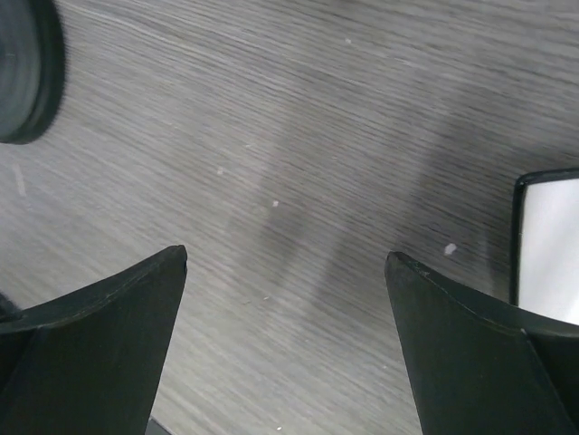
Of the point at 206,406 and the point at 510,217, is the latter farther from the camera?
[A] No
[B] Yes
[A]
what is distance of the point at 154,155 to the camera
[A] 19.7 cm
[B] 6.0 cm
[C] 8.9 cm
[D] 13.3 cm
[A]
How far from the camera would you say the point at 31,92 is?
[A] 12.5 cm
[B] 34.9 cm
[C] 20.9 cm
[C]
I want to know how far the point at 138,354 is from the camera.
[A] 10.6 cm
[B] 16.1 cm
[A]
Is the point at 156,400 or is the point at 540,187 the farther one from the camera?
[A] the point at 156,400
[B] the point at 540,187
[A]
